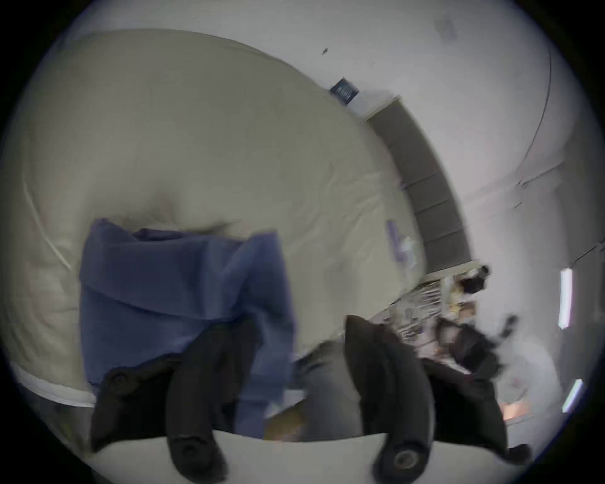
how far away is point (x=251, y=188) from the camera in this shot
Report lengths in cm.
Maybe 26.3 cm.

Checking: how far is point (x=384, y=154) from my camera right now, in cm?
Its depth is about 89.7 cm.

Estimate, in the real 3D scene, the distance from point (x=330, y=326) to point (x=178, y=236). Report lengths in cm.
My estimate is 28.6 cm.

What's the depth of point (x=178, y=236) in this frame, in cm?
The depth is 16.8 cm.

Between point (x=382, y=279) and point (x=356, y=135), which is further from where the shot was taken?
point (x=356, y=135)

